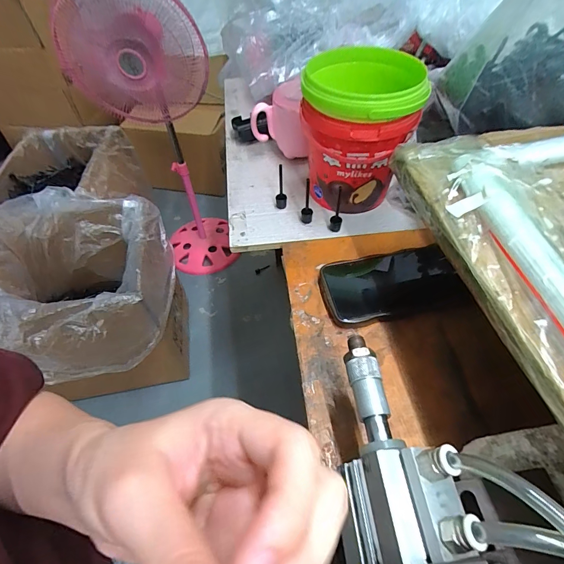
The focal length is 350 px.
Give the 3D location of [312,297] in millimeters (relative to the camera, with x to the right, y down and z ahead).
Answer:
(34, 17, 378)

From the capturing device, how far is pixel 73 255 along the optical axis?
35.00 inches

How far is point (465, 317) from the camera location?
1.122 feet

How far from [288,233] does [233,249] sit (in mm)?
72

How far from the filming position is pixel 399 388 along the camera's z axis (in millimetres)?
311

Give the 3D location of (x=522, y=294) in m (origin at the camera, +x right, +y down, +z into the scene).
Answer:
(0.141, 0.007, 0.204)

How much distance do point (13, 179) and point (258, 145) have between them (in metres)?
0.97

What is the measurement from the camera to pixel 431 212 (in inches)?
10.45

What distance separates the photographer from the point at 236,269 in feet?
4.31

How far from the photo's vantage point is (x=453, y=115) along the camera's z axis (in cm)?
36.9

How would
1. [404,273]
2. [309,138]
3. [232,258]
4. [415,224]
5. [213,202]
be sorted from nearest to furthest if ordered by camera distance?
1. [309,138]
2. [415,224]
3. [404,273]
4. [232,258]
5. [213,202]

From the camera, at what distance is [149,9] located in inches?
29.43

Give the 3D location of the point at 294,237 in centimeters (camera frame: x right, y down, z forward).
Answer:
(1.6, -5.6, 43.7)

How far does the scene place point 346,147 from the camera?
1.234ft

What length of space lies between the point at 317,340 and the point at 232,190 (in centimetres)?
26.6

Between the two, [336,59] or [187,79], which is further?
[187,79]

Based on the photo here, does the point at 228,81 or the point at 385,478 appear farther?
the point at 228,81

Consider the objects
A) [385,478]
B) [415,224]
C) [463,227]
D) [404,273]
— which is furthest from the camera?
[404,273]

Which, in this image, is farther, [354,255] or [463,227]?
[354,255]

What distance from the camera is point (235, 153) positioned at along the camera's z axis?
550mm

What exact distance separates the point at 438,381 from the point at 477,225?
151 mm

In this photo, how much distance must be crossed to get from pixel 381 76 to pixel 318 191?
14.5cm

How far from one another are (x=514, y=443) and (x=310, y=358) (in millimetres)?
167
